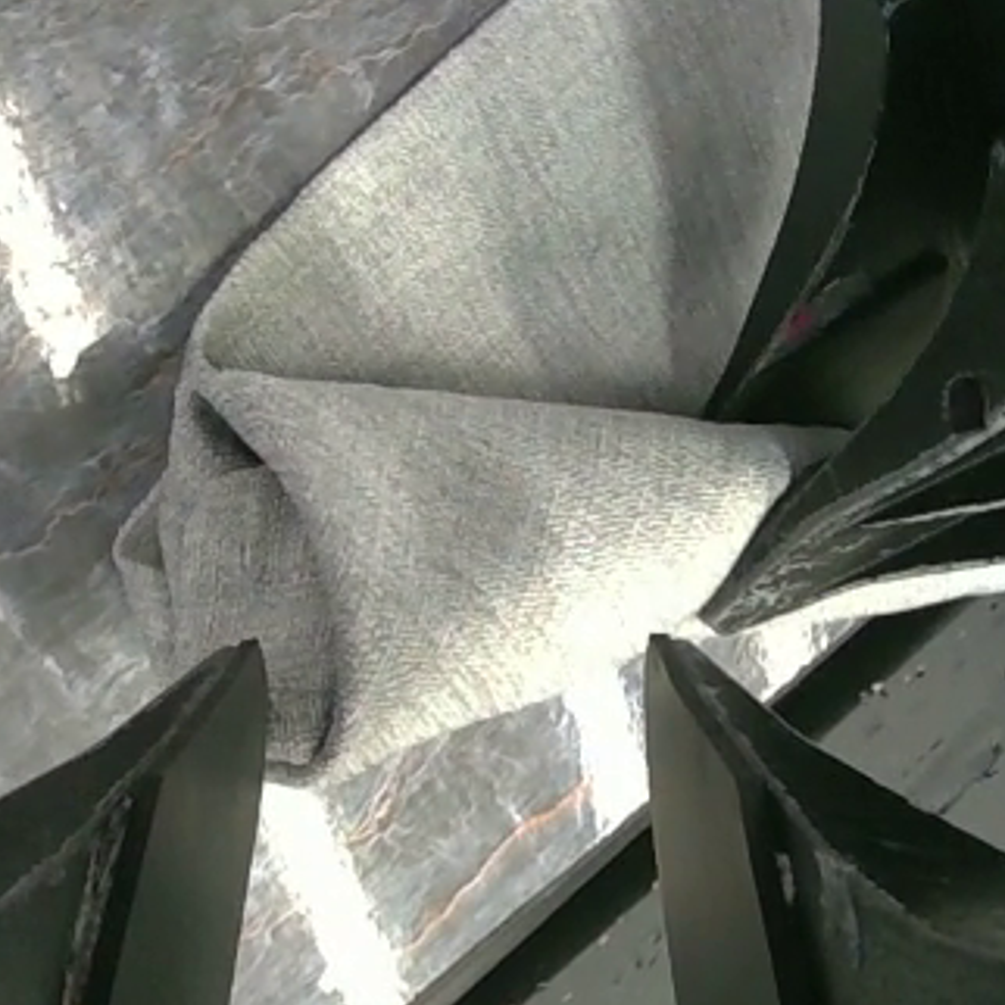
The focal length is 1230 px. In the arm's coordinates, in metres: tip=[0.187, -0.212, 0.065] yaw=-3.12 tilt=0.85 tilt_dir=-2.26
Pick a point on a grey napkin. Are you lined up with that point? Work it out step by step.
Grey napkin: at (444, 482)
Spot straight below the gripper: (355, 621)
Offset right in the picture ≈ 0.021 m
Offset up in the picture ≈ 0.015 m
Picture right, in the arm's axes = (cos(yaw), sin(yaw)) = (cos(-3.12), sin(-3.12)) = (-1.000, -0.022)
Picture up, in the arm's axes = (-sin(yaw), cos(yaw)) = (0.022, -1.000)
Move = offset right × picture right + offset up × picture up = 0.021 × (-1.000, -0.022) + 0.015 × (0.022, -1.000) = (-0.021, -0.015) m
Target = tip + move = (0.187, -0.212) + (-0.021, -0.015) = (0.166, -0.227) m
Length of the move = √((-0.021)² + (-0.015)²) = 0.026 m
Lined up (within 0.02 m)? 0.026 ≥ 0.02, so no
